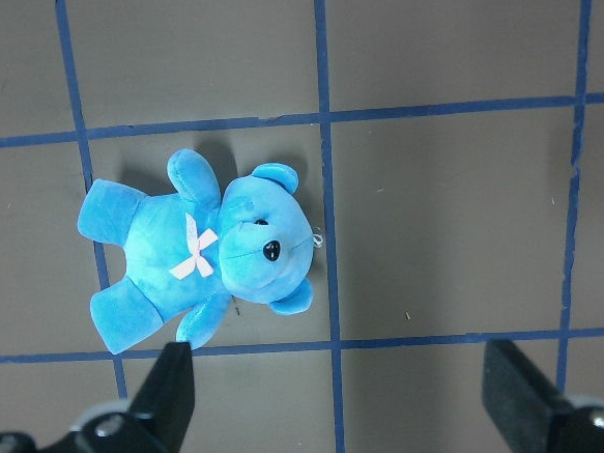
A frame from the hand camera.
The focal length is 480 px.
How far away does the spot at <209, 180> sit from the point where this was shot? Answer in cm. 43.0
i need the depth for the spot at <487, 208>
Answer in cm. 47.2
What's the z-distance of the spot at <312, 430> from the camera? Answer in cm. 51.1
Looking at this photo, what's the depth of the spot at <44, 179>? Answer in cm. 47.7
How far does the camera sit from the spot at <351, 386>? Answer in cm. 50.3
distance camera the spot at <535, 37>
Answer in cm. 44.8
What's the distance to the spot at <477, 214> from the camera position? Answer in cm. 47.3
